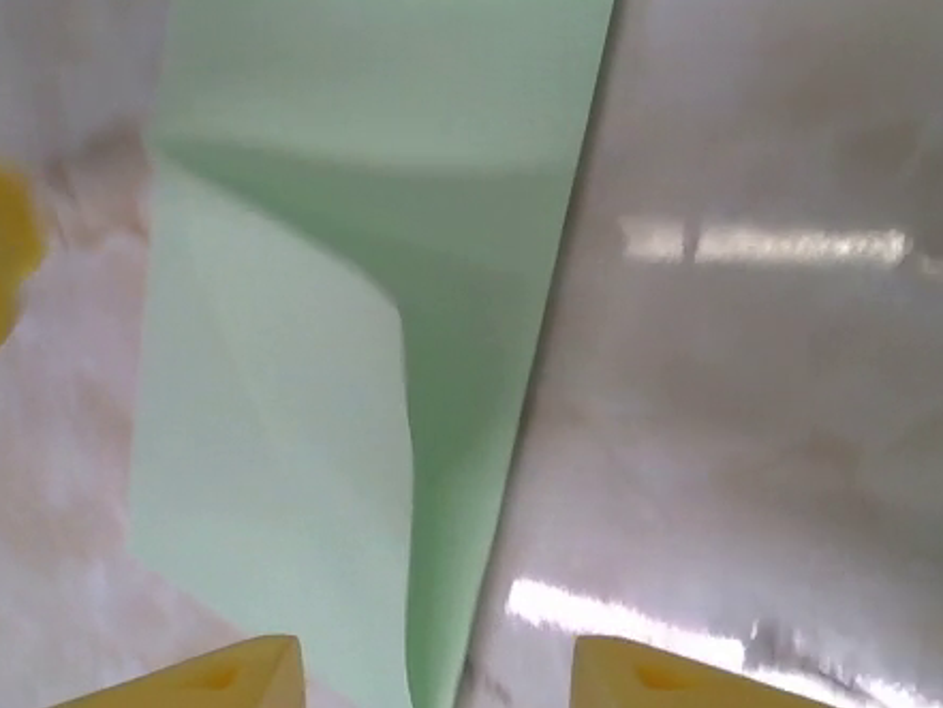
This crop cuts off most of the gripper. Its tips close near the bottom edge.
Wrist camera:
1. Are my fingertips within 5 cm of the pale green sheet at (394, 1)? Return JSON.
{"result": false}
